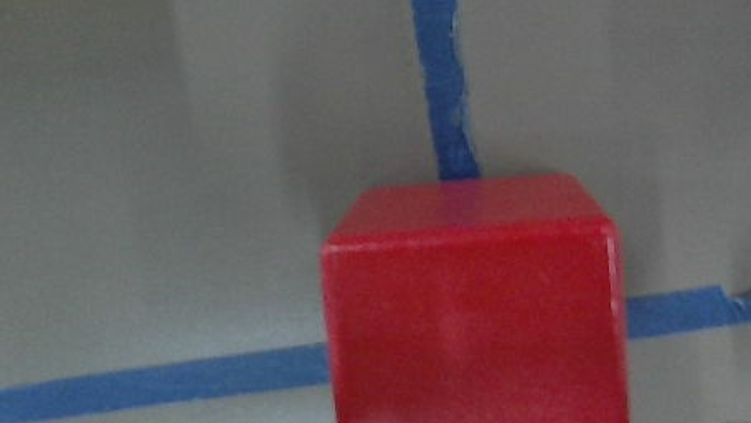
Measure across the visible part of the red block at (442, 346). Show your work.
True span ≈ 4.9 cm
Edge pixels: (331, 354), (624, 334)
Span in pixels = sqrt((624 - 331)^2 + (354 - 334)^2) = 294 px
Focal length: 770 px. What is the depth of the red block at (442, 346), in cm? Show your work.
Distance from the camera = focal length * true span / span in pixels = 770 * 4.9 / 294 = 12.8 cm
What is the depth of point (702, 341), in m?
0.17
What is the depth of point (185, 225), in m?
0.18
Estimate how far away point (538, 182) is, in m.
0.16
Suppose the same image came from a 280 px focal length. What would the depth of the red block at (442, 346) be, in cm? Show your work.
Distance from the camera = focal length * true span / span in pixels = 280 * 4.9 / 294 = 4.7 cm
